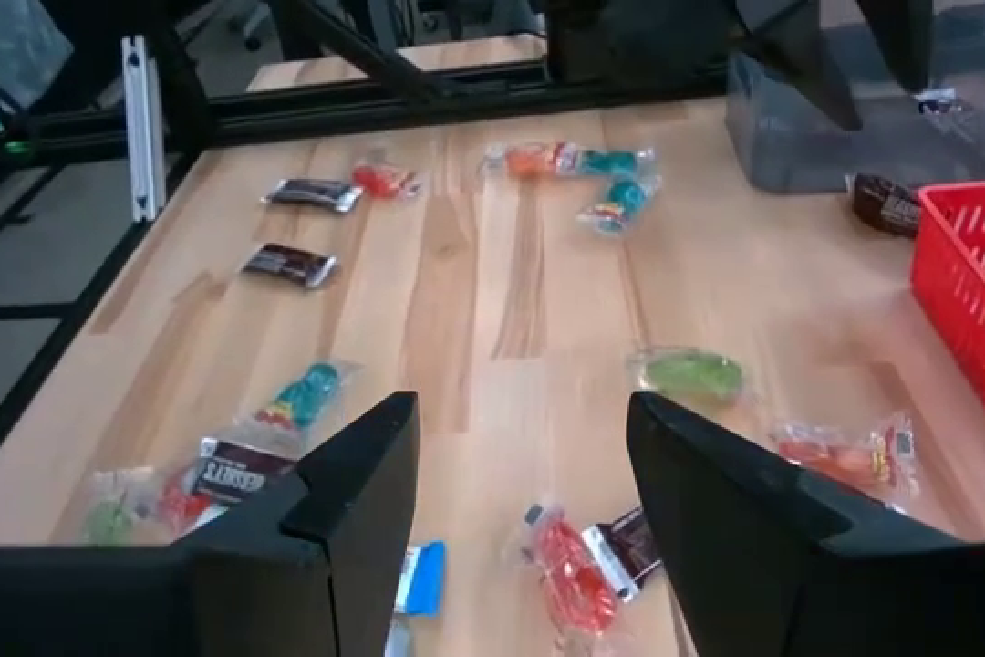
(1) Should a centred tool travel away from or towards the left side of the frame to grab the green twist-wrapped sweet at (x=690, y=373)?
Solution: Away from.
(2) If each half of the frame held a separate inventory, which half's inventory, left or right, would contain the green twist-wrapped sweet at (x=690, y=373)?
Solution: Right.
(3) Suppose a grasp at the current spot misses the brown bar at (x=239, y=477). Seen from the camera, which side of the empty grasp is the brown bar at (x=239, y=477) on, left or right?
Solution: Left.
(4) The brown bar at (x=239, y=477) lands on which side, left or right, if the image is flipped top-to-bottom?
Solution: Left.
